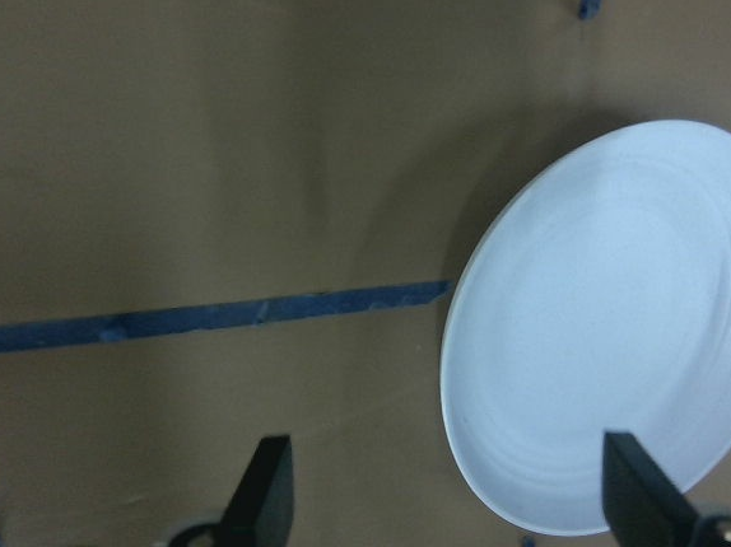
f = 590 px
**Question:** By how much, and which way, is the plate at 624,299 off to the side of the gripper? Use a full sentence.
**Answer:** The arm's lateral step to align the jaws with the plate at 624,299 is 9.9 cm right.

**Question:** What is the depth gap between the gripper fingertips and the plate at 624,299, along the approach direction only? Use a full sentence.
**Answer:** The remaining forward travel before the fingers are even with the plate at 624,299 is 13.4 cm.

**Question:** How far up or down in the gripper frame must the TCP shift to be aligned with the plate at 624,299? Use a full sentence.
**Answer:** The vertical component of the plate at 624,299's offset from the gripper axis, in the wrist image, is 1.5 cm up.

